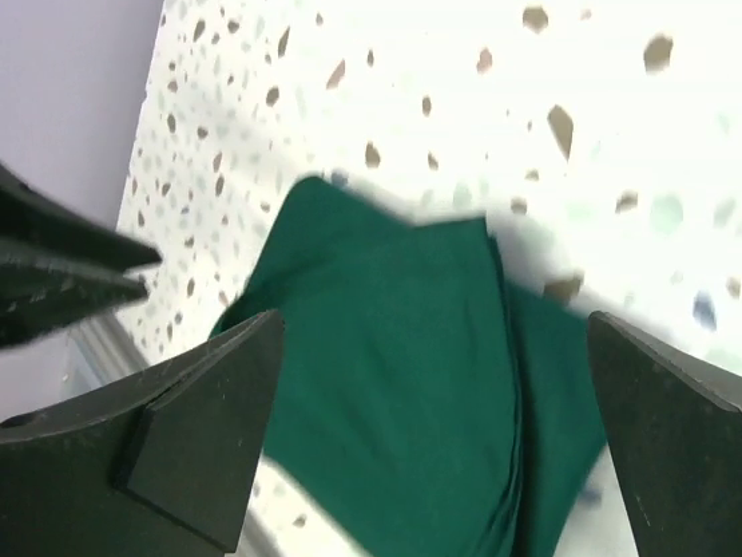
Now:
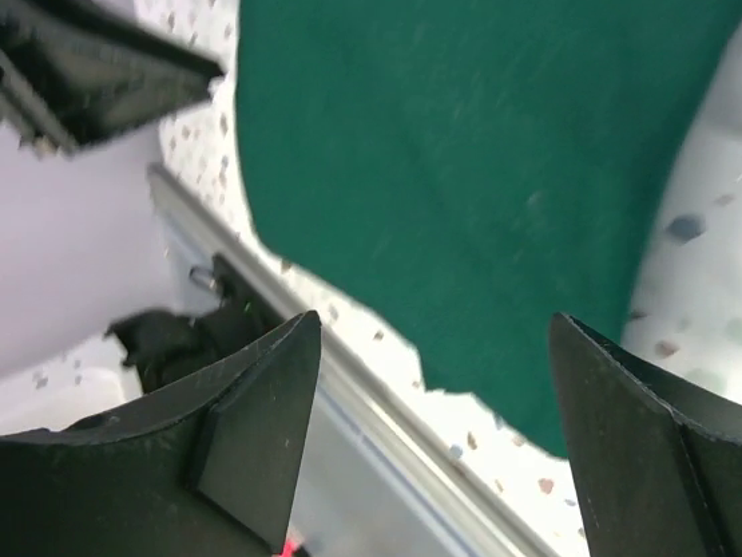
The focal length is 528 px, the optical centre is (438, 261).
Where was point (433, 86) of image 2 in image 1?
[426, 360]
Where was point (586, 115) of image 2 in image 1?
[538, 420]
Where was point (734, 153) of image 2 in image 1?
hidden
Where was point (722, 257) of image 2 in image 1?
[615, 523]
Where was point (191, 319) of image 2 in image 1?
hidden
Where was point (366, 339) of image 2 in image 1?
[286, 521]
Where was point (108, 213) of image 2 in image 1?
hidden
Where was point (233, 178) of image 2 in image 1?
[182, 336]
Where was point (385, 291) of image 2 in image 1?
[342, 501]
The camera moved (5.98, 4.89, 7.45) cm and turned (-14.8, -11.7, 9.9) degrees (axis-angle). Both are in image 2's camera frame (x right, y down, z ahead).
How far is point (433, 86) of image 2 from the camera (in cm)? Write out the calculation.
Same point in image 1: (426, 360)
Lens distortion: small
Without the rotation = (426, 360) rotated by (14.8, 11.7, -9.9) degrees = (540, 214)
Parallax in y = 214 - 86 = 128 px
Pixels from centre = 214 - 261 = -47 px
Depth = (focal length · move down - pixels from centre · move ahead) / parallax = (528 · 4.89 - (-47) · 7.45) / 128 = (2581.92 - (-350.15)) / 128 = 2932.07 / 128 = 22.9 cm
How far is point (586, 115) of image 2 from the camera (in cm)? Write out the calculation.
Same point in image 1: (538, 420)
Lens distortion: small
Without the rotation = (538, 420) rotated by (14.8, 11.7, -9.9) degrees = (665, 256)
Parallax in y = 256 - 115 = 141 px
Pixels from centre = 256 - 261 = -5 px
Depth = (focal length · move down - pixels from centre · move ahead) / parallax = (528 · 4.89 - (-5) · 7.45) / 141 = (2581.92 - (-37.25)) / 141 = 2619.17 / 141 = 18.6 cm
